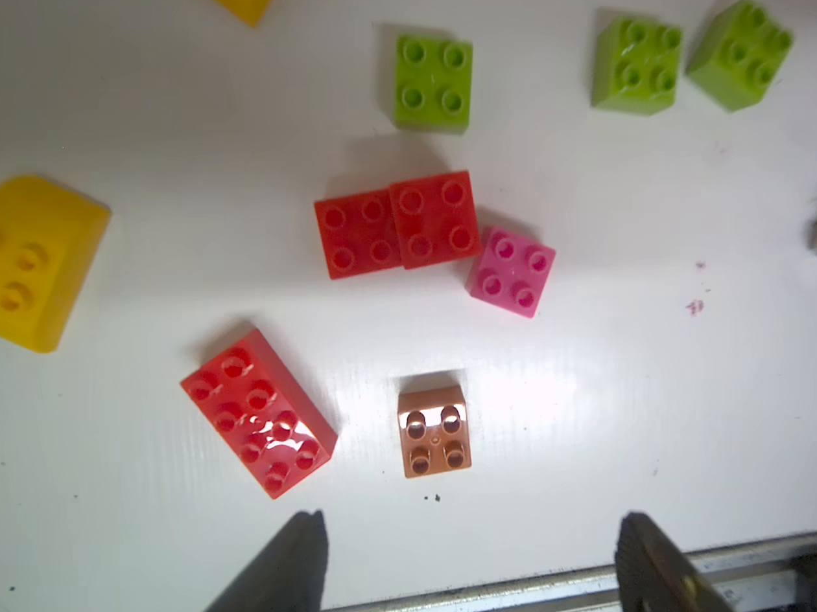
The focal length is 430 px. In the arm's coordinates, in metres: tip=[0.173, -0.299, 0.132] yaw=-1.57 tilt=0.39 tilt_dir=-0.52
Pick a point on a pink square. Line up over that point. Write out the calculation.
Pink square: pixel (510, 270)
Going straight down, the gripper lands at: (424, 369)
Gap right in the image ~ 0.036 m
Gap up in the image ~ 0.045 m
Image right, in the arm's axes = (cos(yaw), sin(yaw)) = (cos(-1.57), sin(-1.57)) = (0.001, -1.000)
Image up, in the arm's axes = (-sin(yaw), cos(yaw)) = (1.000, 0.001)
Move = gap right * image right + gap up * image up = 0.036 * (0.001, -1.000) + 0.045 * (1.000, 0.001) = (0.045, -0.036) m
Goal = tip + move = (0.173, -0.299) + (0.045, -0.036) = (0.218, -0.335) m
Length of the move = sqrt(0.045**2 + (-0.036)**2) = 0.058 m
Lined up before moving (within 0.02 m)? 0.058 >= 0.02, so no
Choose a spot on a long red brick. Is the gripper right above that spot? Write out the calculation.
Long red brick: pixel (257, 414)
Going straight down, the gripper lands at: (424, 369)
Gap right in the image ~ -0.071 m
Gap up in the image ~ -0.010 m
Image right, in the arm's axes = (cos(yaw), sin(yaw)) = (cos(-1.57), sin(-1.57)) = (0.001, -1.000)
Image up, in the arm's axes = (-sin(yaw), cos(yaw)) = (1.000, 0.001)
Move = gap right * image right + gap up * image up = -0.071 * (0.001, -1.000) + (-0.010) * (1.000, 0.001) = (-0.010, 0.071) m
Goal = tip + move = (0.173, -0.299) + (-0.010, 0.071) = (0.163, -0.228) m
Length of the move = sqrt((-0.010)**2 + 0.071**2) = 0.072 m
Lined up (within 0.02 m)? 0.072 >= 0.02, so no
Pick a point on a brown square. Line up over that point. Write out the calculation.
Brown square: pixel (432, 434)
Going straight down, the gripper lands at: (424, 369)
Gap right in the image ~ 0.002 m
Gap up in the image ~ -0.025 m
Image right, in the arm's axes = (cos(yaw), sin(yaw)) = (cos(-1.57), sin(-1.57)) = (0.001, -1.000)
Image up, in the arm's axes = (-sin(yaw), cos(yaw)) = (1.000, 0.001)
Move = gap right * image right + gap up * image up = 0.002 * (0.001, -1.000) + (-0.025) * (1.000, 0.001) = (-0.025, -0.002) m
Goal = tip + move = (0.173, -0.299) + (-0.025, -0.002) = (0.148, -0.301) m
Length of the move = sqrt((-0.025)**2 + (-0.002)**2) = 0.025 m
Lined up before moving (within 0.02 m)? 0.025 >= 0.02, so no
